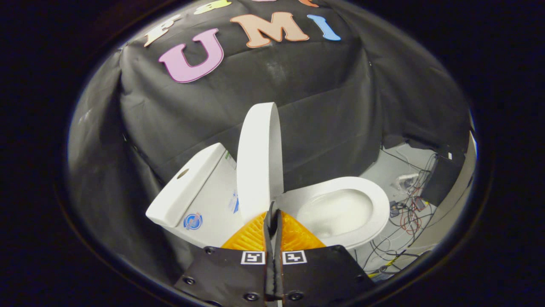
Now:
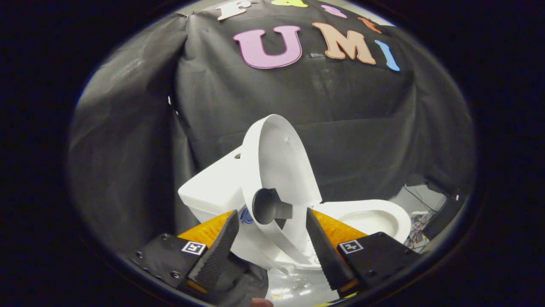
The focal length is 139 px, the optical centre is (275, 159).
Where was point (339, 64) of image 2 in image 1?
[267, 50]
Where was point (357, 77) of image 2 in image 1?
[289, 57]
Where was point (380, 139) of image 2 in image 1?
[335, 112]
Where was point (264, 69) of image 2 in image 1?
[192, 81]
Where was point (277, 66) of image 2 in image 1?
[203, 74]
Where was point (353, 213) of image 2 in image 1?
[322, 195]
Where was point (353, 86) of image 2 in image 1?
[287, 67]
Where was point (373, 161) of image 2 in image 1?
[336, 136]
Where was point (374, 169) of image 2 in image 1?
[339, 143]
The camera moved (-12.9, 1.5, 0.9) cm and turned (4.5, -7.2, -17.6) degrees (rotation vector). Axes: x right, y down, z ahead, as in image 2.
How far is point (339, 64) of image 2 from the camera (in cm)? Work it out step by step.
Match in image 1: (267, 50)
Lens distortion: too large to triangulate
Depth ~ 47.6 cm
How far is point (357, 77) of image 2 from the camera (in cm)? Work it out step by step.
Match in image 1: (289, 57)
Lens distortion: too large to triangulate
Depth ~ 51.2 cm
